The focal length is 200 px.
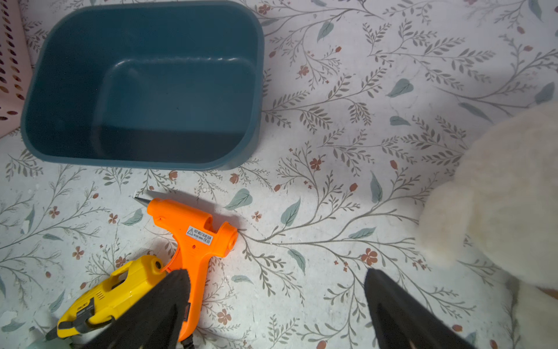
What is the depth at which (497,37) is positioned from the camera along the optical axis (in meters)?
0.233

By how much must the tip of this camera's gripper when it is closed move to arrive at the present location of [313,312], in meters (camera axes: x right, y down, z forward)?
(0.037, 0.085, 0.105)

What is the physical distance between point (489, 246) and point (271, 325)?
0.201m

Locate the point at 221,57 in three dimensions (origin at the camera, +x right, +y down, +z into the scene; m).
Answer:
(-0.073, -0.139, 0.257)

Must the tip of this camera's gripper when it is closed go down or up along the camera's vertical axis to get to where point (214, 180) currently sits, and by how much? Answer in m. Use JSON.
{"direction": "up", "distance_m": 0.040}

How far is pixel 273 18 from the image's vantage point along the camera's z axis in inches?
10.62

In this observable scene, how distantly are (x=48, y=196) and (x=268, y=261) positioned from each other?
0.982ft

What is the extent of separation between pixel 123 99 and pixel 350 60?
0.305 meters

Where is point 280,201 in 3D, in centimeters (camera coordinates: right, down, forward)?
(0.4, 3.2, 22.4)

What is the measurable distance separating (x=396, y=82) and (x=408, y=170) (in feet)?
0.333

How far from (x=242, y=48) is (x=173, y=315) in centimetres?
25.3

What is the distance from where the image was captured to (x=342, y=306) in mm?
198

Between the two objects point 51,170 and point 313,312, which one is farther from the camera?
point 51,170

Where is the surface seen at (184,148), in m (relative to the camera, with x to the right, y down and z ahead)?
(-0.116, -0.027, 0.244)

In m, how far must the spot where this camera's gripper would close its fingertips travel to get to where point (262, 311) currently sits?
0.141

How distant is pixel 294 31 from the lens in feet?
0.861

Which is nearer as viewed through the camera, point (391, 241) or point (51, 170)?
point (391, 241)

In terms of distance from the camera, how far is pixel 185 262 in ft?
0.650

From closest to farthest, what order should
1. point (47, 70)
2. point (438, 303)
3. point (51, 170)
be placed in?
point (438, 303) < point (47, 70) < point (51, 170)

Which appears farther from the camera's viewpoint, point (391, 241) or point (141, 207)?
point (141, 207)

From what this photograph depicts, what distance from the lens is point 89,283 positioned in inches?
9.02

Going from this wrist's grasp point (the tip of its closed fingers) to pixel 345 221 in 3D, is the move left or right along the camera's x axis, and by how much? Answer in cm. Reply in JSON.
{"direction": "right", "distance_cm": 7.4}

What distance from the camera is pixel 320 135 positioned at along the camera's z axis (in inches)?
9.16

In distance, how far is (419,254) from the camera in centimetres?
20.0

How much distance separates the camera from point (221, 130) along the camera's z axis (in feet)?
0.798

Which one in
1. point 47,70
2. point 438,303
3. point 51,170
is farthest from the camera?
point 51,170

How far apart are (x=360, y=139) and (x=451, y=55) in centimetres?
14.8
